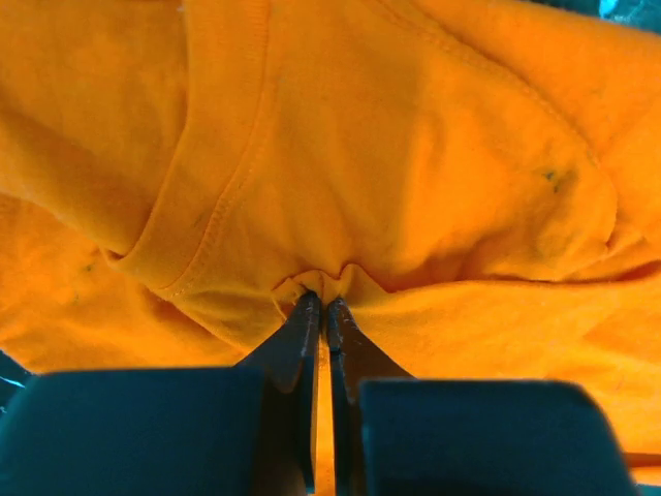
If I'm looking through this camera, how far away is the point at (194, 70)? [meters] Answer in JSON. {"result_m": 0.096}
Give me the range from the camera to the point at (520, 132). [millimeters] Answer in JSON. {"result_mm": 102}
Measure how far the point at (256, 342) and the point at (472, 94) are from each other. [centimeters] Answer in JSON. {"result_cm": 10.1}
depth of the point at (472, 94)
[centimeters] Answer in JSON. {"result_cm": 9.8}
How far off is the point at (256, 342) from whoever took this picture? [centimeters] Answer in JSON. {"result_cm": 13.9}
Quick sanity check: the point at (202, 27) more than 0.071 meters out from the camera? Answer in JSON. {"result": true}
